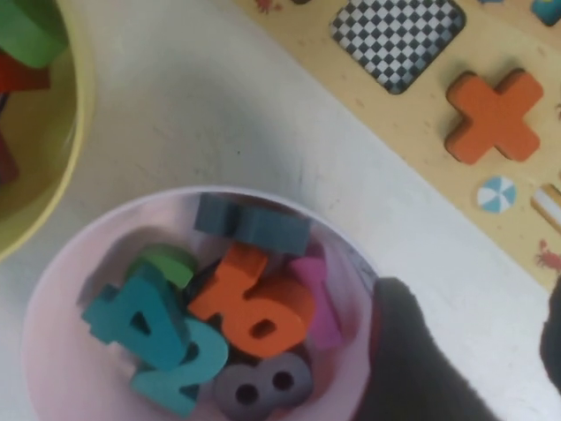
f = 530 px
Operator: Report the depth value at the board seen at (421, 113). Give it in centimetres. Digits only.
Robot: 18.4
Operator: Would you say the spot at (115, 161) lies more than 40 cm from where the camera is?
Robot: No
Operator: What's the z-distance of the spot at (344, 39) from the camera in centimetres? Digits only.
Robot: 17.9
